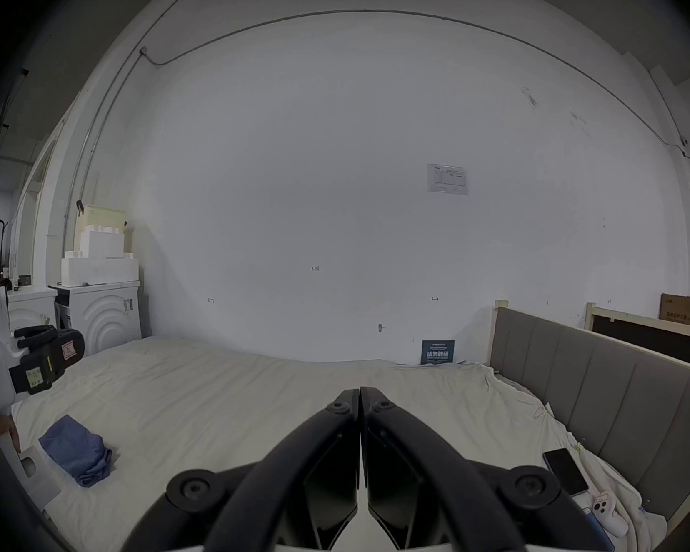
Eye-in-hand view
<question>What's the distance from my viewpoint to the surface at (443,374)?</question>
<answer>36.7in</answer>
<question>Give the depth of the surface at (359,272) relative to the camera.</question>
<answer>46.1in</answer>
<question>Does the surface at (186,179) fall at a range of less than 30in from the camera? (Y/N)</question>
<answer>N</answer>
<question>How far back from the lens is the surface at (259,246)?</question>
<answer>48.3in</answer>
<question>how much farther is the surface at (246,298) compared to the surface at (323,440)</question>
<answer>46.3in</answer>
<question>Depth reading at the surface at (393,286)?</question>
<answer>45.4in</answer>
